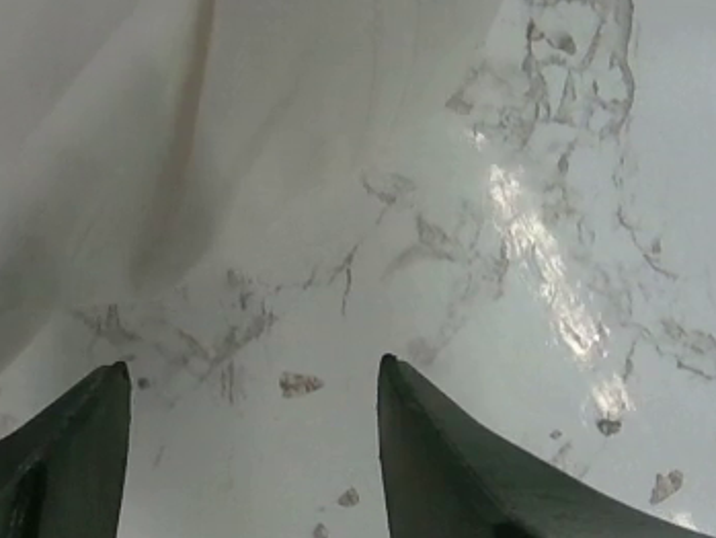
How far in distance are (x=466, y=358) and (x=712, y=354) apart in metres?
0.066

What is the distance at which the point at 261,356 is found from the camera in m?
0.196

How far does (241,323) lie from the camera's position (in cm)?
19.3

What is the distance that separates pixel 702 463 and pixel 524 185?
92mm

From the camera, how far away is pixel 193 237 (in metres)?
0.185

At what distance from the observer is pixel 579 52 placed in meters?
0.198

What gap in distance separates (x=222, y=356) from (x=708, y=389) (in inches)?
5.04

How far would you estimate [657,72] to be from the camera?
0.667ft

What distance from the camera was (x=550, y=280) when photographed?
207mm

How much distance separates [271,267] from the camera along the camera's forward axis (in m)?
0.193

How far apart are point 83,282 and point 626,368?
0.455 ft

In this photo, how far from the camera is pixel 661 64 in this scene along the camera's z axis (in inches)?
7.99

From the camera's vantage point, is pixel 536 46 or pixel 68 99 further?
pixel 536 46

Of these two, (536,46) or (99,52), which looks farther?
(536,46)

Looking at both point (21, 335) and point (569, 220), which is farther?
point (569, 220)

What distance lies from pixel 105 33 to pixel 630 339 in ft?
0.490

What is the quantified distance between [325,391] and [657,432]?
9.0 cm

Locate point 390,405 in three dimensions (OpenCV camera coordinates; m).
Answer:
(0.005, 0.024, 0.142)

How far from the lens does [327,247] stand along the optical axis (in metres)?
0.194

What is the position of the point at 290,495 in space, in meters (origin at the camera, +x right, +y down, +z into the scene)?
(-0.018, 0.058, 0.204)

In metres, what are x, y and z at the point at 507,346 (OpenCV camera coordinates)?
(0.037, 0.019, 0.208)
